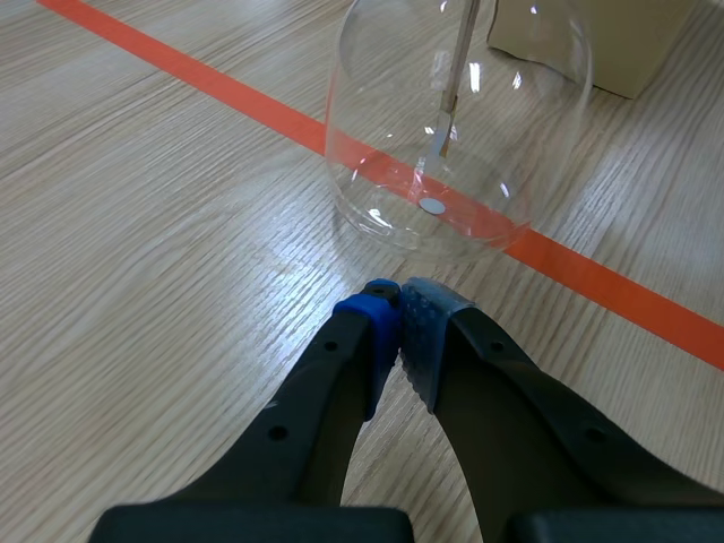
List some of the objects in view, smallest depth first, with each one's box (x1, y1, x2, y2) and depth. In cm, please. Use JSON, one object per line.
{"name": "red tape strip", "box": [38, 0, 724, 369], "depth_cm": 17.3}
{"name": "clear plastic cup", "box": [326, 0, 592, 260], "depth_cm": 21.2}
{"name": "cardboard box", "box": [488, 0, 697, 98], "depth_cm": 24.1}

